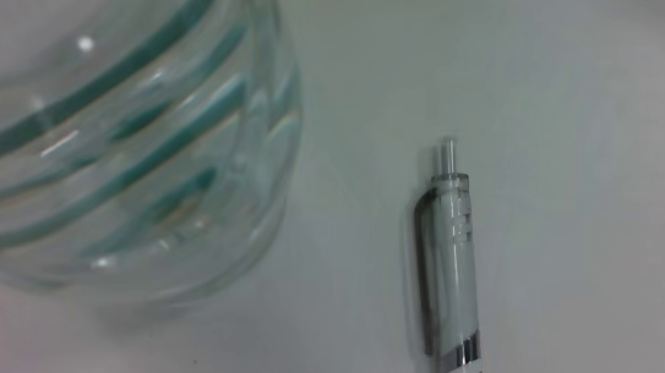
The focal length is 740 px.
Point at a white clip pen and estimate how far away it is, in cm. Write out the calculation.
Pixel: (443, 226)
Edge pixels: (419, 279), (474, 275)
Size in pixels = √((474 - 419)² + (279 - 275)²) = 55 px
Physical size ≈ 1.6 cm
Depth = focal length · physical size / size in pixels = 740 · 1.6 / 55 = 21.5 cm
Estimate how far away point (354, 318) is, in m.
0.213
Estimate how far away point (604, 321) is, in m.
0.218
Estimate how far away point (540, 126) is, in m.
0.231
